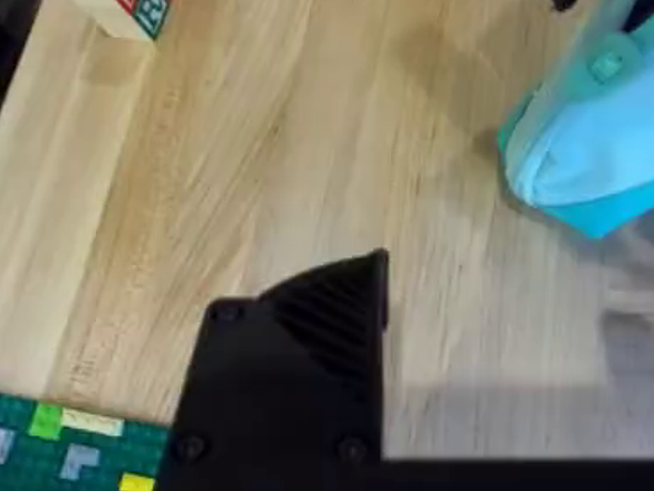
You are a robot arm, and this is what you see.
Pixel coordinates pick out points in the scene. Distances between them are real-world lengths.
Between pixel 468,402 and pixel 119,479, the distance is 172 mm.
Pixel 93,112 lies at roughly 398 mm from the camera.
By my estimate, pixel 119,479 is 326 mm from the camera.
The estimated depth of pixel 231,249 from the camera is 351 mm.
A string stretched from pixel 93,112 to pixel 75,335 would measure 132 mm.
